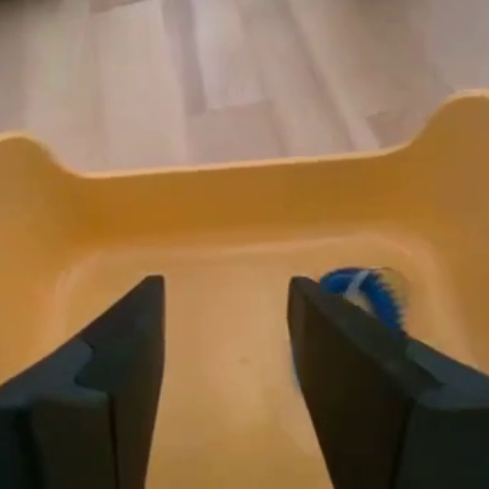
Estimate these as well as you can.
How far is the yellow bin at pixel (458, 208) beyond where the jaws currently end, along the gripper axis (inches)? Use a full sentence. In the gripper's forward direction, the gap from the tips to the yellow bin measures 3.0 inches.
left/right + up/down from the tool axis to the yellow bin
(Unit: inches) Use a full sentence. To face the yellow bin head-on, the hand should translate 3.8 inches right and 0.0 inches up.
